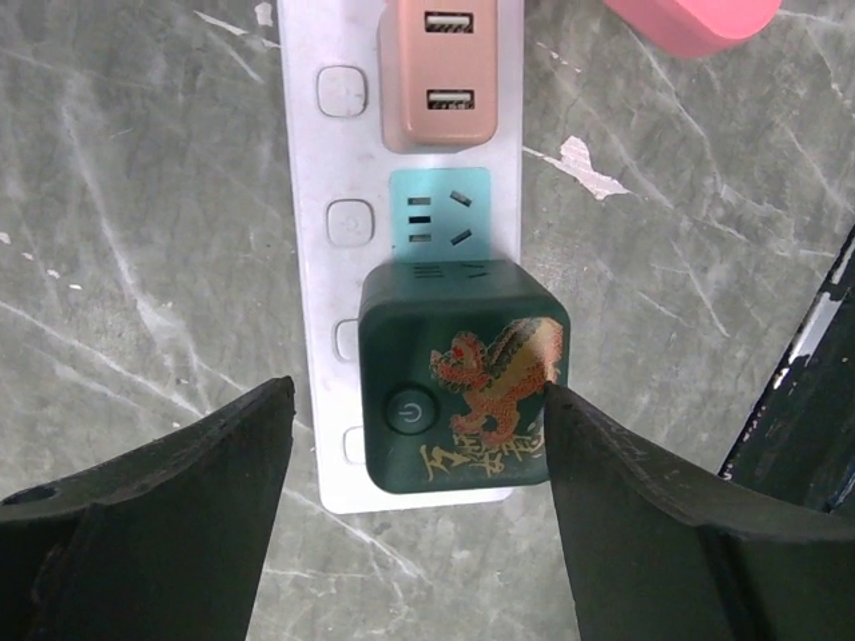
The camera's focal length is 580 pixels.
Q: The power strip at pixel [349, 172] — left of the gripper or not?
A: Yes.
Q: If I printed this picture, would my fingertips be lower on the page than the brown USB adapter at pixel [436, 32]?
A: Yes.
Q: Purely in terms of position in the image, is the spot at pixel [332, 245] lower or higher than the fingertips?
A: Higher.
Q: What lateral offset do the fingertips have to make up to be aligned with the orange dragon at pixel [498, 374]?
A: Right 2.1 centimetres.
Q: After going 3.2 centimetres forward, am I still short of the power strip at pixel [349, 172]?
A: Yes.
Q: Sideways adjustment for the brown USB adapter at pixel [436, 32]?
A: Right 0.4 centimetres.
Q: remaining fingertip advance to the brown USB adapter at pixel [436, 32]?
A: Approx. 6.3 centimetres.
